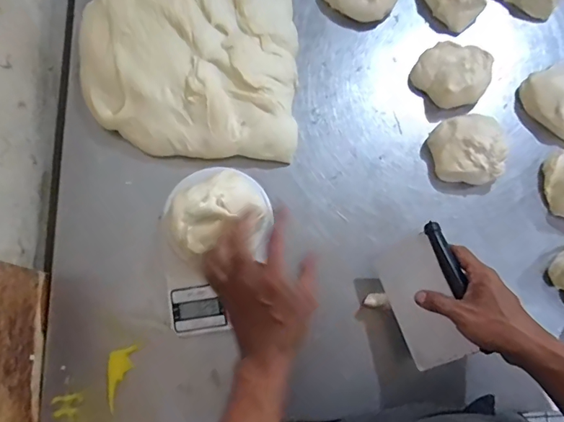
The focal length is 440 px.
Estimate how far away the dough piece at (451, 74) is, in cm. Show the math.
Opposite edges: (409, 74), (491, 74)
Physical size ≈ 12.1 cm
Size in pixels = 491 - 409 = 82 px
Depth = focal length · physical size / size in pixels = 440 · 12.1 / 82 = 64.9 cm
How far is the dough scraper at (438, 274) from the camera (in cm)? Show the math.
Opposite edges: (406, 237), (458, 359)
Physical size ≈ 15.9 cm
Size in pixels = √((458 - 406)² + (359 - 237)²) = 133 px
Depth = focal length · physical size / size in pixels = 440 · 15.9 / 133 = 52.6 cm
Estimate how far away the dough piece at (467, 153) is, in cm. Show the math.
Opposite edges: (427, 145), (507, 145)
Physical size ≈ 11.2 cm
Size in pixels = 507 - 427 = 80 px
Depth = focal length · physical size / size in pixels = 440 · 11.2 / 80 = 61.6 cm
